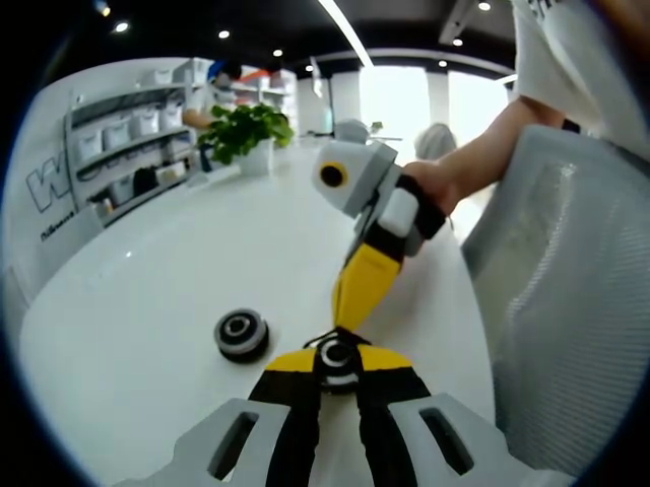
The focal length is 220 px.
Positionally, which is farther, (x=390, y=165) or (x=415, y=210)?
(x=390, y=165)

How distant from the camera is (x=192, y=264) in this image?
0.832 ft

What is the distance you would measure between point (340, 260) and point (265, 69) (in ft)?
15.806

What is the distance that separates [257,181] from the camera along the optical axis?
646 millimetres

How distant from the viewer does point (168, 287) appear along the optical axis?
21.2cm

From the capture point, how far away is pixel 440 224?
0.671ft

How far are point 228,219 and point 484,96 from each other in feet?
18.750

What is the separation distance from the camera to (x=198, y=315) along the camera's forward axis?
0.175 m

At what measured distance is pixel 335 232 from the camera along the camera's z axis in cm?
29.5

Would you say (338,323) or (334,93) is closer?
(338,323)

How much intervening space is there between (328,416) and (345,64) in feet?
19.856

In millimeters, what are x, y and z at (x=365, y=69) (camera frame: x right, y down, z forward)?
(817, -4405, 3895)

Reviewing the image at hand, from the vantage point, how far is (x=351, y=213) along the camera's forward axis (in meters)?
0.211

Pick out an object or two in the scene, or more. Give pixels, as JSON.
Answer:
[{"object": "window", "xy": [401, 97]}]

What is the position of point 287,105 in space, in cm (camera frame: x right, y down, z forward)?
(-93.9, -309.1, 382.3)

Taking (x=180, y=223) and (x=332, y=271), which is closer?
(x=332, y=271)

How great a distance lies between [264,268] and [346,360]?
0.153 m

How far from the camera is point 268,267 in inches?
9.32
